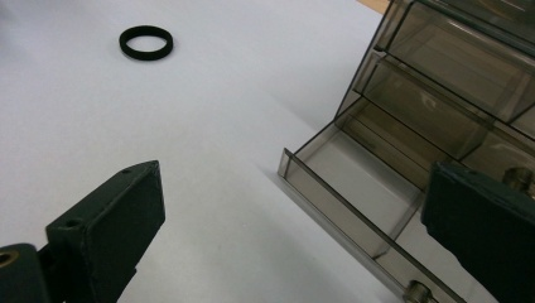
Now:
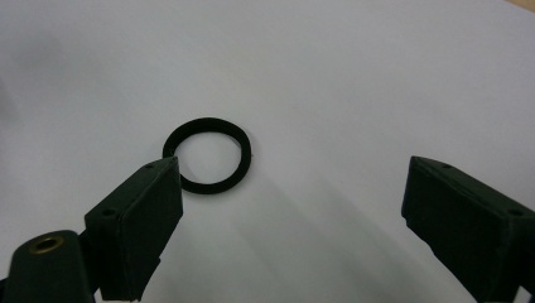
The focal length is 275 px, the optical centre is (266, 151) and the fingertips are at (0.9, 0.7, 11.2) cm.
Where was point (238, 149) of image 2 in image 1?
[165, 41]
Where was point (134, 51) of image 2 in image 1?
out of view
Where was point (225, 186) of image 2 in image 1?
[154, 55]
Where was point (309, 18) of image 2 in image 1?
out of view
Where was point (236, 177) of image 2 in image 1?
[162, 53]
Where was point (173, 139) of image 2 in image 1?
[125, 37]
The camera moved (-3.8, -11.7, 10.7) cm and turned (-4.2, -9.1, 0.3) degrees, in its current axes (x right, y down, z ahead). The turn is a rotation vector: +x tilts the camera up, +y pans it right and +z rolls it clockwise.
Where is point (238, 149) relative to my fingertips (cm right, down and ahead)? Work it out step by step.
Same point in image 1: (165, 41)
Lens distortion: small
Without the rotation = (165, 41) rotated by (4.2, 9.1, -0.3) degrees = (209, 23)
Disparity in y = 23 − 149 = -126 px
Pixels from centre = 23 − 151 = -128 px
Depth = (focal length × move down − pixels from centre × move ahead) ÷ disparity = (275 × (-11.7) − (-128) × 10.7) ÷ (-126) = (-3217.5 − (-1369.6)) ÷ (-126) = -1847.9 ÷ (-126) = 14.7 cm
Right of the camera = (x − centre x) × depth ÷ focal length = (238 − 266) × 14.7 ÷ 275 = -1.5 cm
Down from the camera = (y − centre y) × depth ÷ focal length = (149 − 151) × 14.7 ÷ 275 = -0.1 cm
Offset = (right, down, depth) − fingertips = (-1.5, -0.1, 14.7) − (0.9, 0.7, 11.2) = (-2.4, -0.8, 3.5) cm
Between the fingers? no
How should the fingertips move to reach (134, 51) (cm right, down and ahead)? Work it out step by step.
Same point in image 1: out of view, so can't triangulate
Depth by eye ≈ 19.2 cm
Right of the camera = (x − centre x) × depth ÷ focal length = (134 − 266) × 19.2 ÷ 275 = -9.2 cm
Down from the camera = (y − centre y) × depth ÷ focal length = (51 − 151) × 19.2 ÷ 275 = -7.0 cm
Offset = (right, down, depth) − fingertips = (-9.2, -7.0, 19.2) − (0.9, 0.7, 11.2) = (-10.1, -7.7, 8.0) cm
Between the fingers? no
